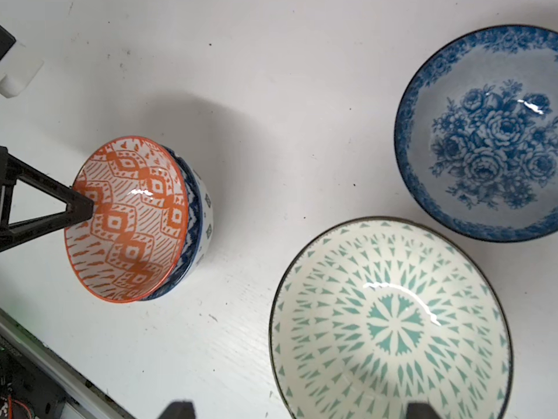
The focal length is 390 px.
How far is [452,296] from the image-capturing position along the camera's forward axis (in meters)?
0.212

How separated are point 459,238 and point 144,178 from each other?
252 millimetres

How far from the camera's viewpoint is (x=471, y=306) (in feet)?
0.636

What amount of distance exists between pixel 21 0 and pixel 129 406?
1.507ft

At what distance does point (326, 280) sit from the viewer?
233 mm

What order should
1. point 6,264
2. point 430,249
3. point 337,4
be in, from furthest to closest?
1. point 6,264
2. point 337,4
3. point 430,249

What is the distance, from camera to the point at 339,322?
242 millimetres

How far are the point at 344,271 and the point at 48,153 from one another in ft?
1.240

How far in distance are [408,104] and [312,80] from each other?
10.6cm

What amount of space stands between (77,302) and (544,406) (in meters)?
0.415

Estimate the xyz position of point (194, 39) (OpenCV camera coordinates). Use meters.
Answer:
(-0.081, -0.153, 0.377)

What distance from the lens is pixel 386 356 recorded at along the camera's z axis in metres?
0.235

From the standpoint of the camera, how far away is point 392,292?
236 mm

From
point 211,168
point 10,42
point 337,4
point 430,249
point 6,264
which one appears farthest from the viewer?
point 6,264

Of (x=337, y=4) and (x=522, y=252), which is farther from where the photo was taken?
(x=337, y=4)

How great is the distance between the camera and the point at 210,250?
0.355 metres

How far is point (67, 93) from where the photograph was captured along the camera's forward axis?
17.36 inches

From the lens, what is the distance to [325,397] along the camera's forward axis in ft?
0.717

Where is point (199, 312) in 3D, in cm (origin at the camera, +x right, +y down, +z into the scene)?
(-7.1, 8.6, 35.7)

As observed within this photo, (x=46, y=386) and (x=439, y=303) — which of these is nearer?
(x=439, y=303)

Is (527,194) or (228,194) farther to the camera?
(228,194)

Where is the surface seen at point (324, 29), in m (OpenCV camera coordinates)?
(0.039, -0.141, 0.325)

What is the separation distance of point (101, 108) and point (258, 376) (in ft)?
0.981
